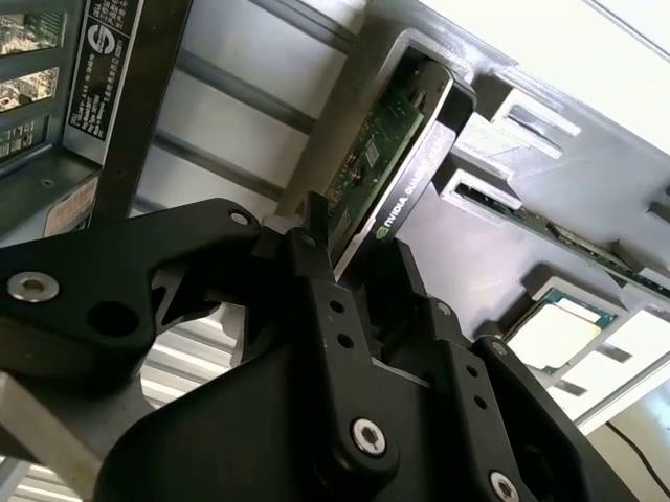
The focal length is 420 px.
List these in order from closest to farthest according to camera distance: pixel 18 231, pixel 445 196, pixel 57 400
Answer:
pixel 57 400 < pixel 18 231 < pixel 445 196

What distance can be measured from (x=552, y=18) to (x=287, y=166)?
0.13 metres

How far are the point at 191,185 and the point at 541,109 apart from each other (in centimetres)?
16.4

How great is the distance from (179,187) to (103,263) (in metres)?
0.15

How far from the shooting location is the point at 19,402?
6.0cm

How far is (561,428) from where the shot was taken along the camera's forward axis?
0.290ft

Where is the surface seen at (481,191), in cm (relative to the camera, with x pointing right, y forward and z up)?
(6.5, 18.1, 2.6)

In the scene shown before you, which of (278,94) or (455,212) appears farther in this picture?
(455,212)

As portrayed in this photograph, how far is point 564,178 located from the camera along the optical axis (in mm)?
199

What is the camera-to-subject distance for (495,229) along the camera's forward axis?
0.21 metres

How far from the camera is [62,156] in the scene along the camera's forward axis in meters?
0.18

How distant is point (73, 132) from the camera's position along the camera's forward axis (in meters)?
0.18

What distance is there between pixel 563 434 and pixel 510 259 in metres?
0.15

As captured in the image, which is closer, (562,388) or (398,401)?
(398,401)

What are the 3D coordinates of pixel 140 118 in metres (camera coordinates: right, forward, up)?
(-0.082, 0.174, 0.056)

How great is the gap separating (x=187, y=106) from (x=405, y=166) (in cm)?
11.9

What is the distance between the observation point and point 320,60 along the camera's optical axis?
0.18m

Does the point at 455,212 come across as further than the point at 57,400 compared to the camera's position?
Yes

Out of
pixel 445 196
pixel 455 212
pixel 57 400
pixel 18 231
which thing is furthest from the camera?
pixel 455 212

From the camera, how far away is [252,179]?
0.684 ft

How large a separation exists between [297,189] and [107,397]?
0.494 feet

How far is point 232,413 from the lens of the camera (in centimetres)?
6.4

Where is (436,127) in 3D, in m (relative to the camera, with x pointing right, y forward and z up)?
(0.029, 0.118, 0.035)
